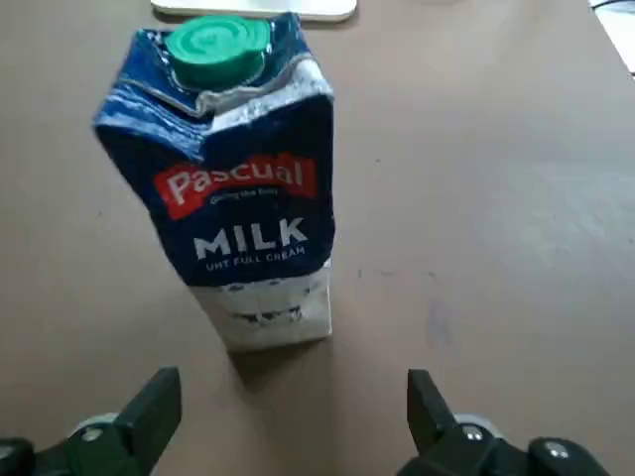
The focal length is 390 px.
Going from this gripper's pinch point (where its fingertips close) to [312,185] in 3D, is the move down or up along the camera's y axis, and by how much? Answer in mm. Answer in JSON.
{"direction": "up", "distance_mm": 73}

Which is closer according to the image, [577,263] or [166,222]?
[166,222]

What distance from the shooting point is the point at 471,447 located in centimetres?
9.0

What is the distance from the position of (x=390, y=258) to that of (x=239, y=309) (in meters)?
0.151

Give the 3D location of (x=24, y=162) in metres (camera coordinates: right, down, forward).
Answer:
(-0.266, -0.070, 0.344)

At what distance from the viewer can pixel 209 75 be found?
12.3 centimetres

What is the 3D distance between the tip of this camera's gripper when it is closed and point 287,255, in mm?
49

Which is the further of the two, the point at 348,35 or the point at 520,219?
the point at 348,35

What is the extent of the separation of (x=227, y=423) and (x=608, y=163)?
1.346ft

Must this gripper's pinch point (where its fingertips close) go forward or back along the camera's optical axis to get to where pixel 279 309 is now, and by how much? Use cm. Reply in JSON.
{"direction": "forward", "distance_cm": 4.2}

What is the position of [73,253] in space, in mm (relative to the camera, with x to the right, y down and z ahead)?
(-191, 11, 297)

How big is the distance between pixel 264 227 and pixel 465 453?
99mm

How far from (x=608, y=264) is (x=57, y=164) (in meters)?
0.481

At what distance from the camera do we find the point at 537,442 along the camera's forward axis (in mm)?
93

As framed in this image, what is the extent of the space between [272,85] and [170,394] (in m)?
0.106

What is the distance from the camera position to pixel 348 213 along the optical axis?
32.7 centimetres

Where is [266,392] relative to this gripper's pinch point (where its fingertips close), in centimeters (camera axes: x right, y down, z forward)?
(-2.6, 4.5, 9.4)

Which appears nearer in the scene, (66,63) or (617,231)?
(617,231)

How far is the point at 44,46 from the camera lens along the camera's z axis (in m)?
0.435

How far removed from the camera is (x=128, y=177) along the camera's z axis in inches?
4.51

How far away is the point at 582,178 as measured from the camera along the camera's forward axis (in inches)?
14.14

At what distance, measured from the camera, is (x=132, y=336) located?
264mm

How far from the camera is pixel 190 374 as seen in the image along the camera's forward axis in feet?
0.830

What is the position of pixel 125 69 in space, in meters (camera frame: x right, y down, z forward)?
(-0.058, -0.051, 0.114)

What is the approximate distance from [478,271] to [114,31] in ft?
1.592

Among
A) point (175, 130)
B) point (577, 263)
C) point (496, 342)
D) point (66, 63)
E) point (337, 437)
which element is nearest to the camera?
point (175, 130)

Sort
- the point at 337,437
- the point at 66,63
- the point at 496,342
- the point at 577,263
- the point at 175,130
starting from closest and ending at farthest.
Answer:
the point at 175,130 → the point at 337,437 → the point at 496,342 → the point at 577,263 → the point at 66,63
